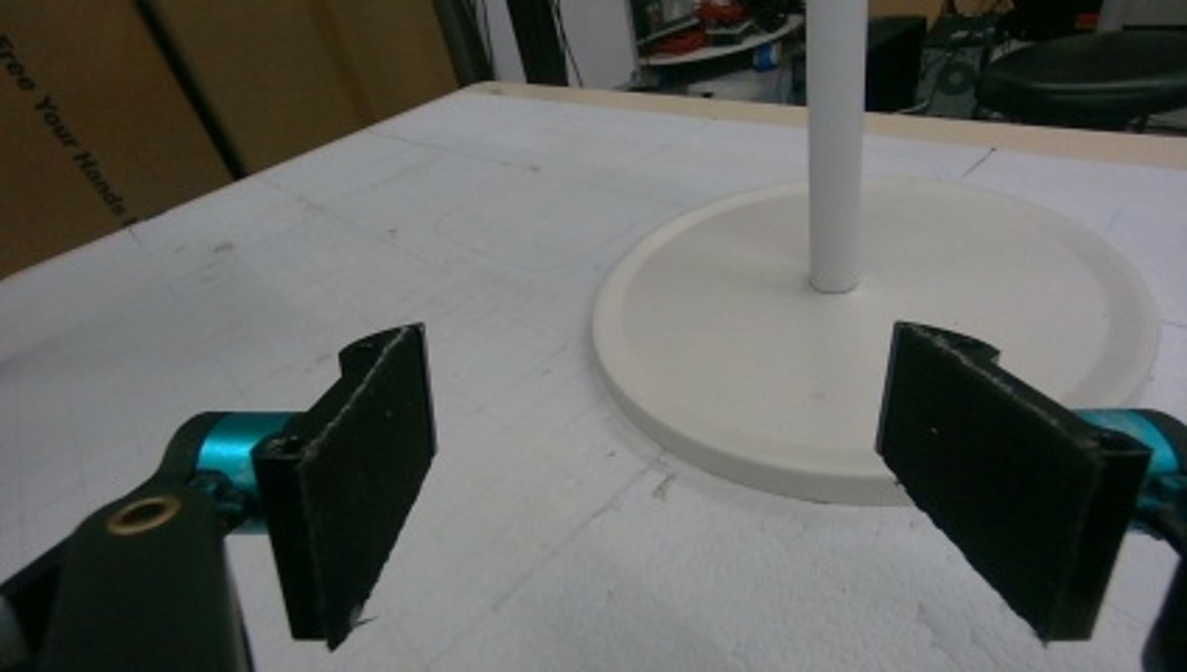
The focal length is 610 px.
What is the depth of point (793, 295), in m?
0.252
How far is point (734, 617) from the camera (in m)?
0.162
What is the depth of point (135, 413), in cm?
31.0
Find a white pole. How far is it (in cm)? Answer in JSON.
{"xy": [827, 189], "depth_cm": 22.5}
